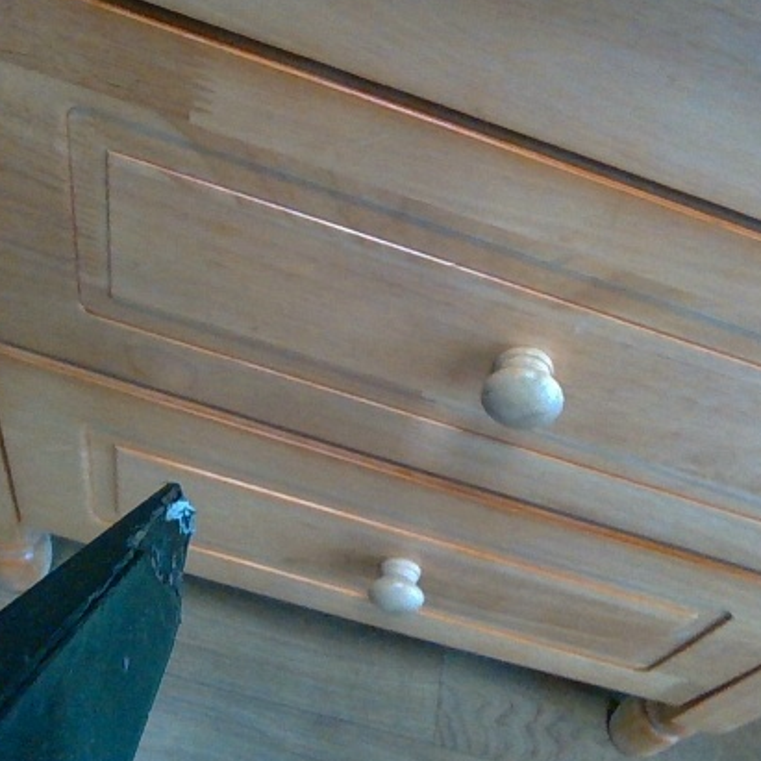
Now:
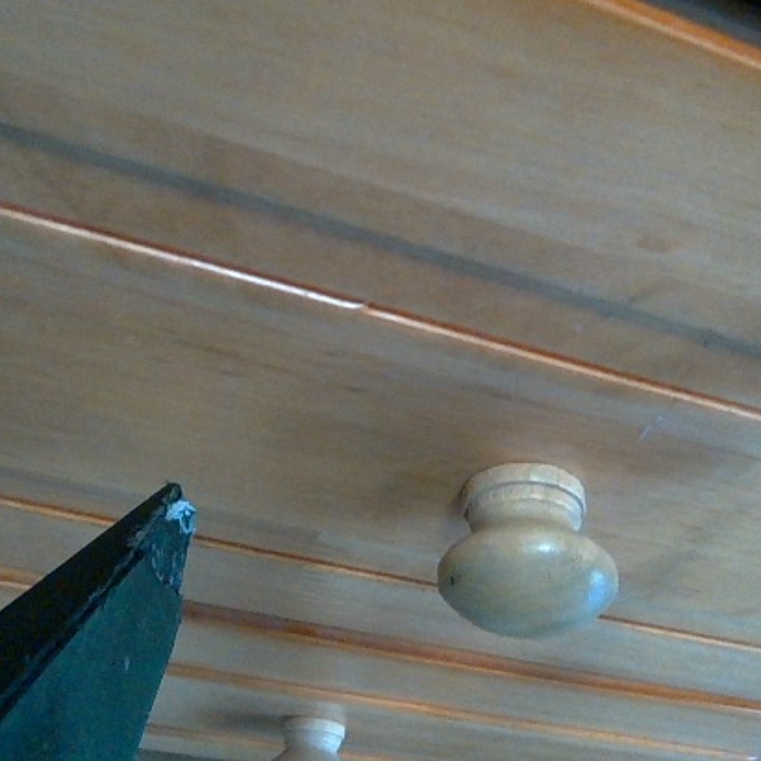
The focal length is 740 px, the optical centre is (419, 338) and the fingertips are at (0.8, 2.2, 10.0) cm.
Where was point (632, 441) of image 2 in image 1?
[571, 335]
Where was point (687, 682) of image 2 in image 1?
[628, 524]
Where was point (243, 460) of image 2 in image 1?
[391, 343]
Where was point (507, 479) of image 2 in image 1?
[516, 352]
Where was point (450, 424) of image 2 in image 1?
[490, 324]
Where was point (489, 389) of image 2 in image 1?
[507, 305]
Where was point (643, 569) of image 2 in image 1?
[588, 420]
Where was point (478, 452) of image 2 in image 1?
[503, 340]
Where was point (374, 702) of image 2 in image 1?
[436, 543]
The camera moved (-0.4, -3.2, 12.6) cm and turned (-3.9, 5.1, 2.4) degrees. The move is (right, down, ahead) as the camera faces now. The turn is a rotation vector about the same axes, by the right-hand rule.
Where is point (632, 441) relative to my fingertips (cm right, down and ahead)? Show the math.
In image 1: (571, 335)
Lens distortion: small
Without the rotation = (571, 335) rotated by (3.9, -5.1, -2.4) degrees = (502, 280)
Disparity in y = 280 - 441 = -161 px
Pixels from centre = 280 - 338 = -58 px
Depth = (focal length * move down - pixels from centre * move ahead) / disparity = (740 * (-3.2) - (-58) * 12.6) / (-161) = (-2368 - (-730.8)) / (-161) = -1637.2 / (-161) = 10.2 cm
Right of the camera = (x - centre x) * depth / focal length = (632 - 419) * 10.2 / 740 = 2.9 cm
Down from the camera = (y - centre y) * depth / focal length = (441 - 338) * 10.2 / 740 = 1.4 cm
From the fingertips = (right, down, depth) - fingertips = (2.9, 1.4, 10.2) - (0.8, 2.2, 10.0) = (2.1, -0.8, 0.2) cm
Between the fingers? maybe
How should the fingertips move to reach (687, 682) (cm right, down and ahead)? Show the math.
In image 1: (628, 524)
Lens distortion: small
Without the rotation = (628, 524) rotated by (3.9, -5.1, -2.4) degrees = (562, 461)
Disparity in y = 461 - 682 = -221 px
Pixels from centre = 461 - 338 = 123 px
Depth = (focal length * move down - pixels from centre * move ahead) / disparity = (740 * (-3.2) - 123 * 12.6) / (-221) = (-2368 - 1549.8) / (-221) = -3917.8 / (-221) = 17.7 cm
Right of the camera = (x - centre x) * depth / focal length = (687 - 419) * 17.7 / 740 = 6.4 cm
Down from the camera = (y - centre y) * depth / focal length = (682 - 338) * 17.7 / 740 = 8.2 cm
From the fingertips = (right, down, depth) - fingertips = (6.4, 8.2, 17.7) - (0.8, 2.2, 10.0) = (5.6, 6.0, 7.7) cm
Between the fingers? no
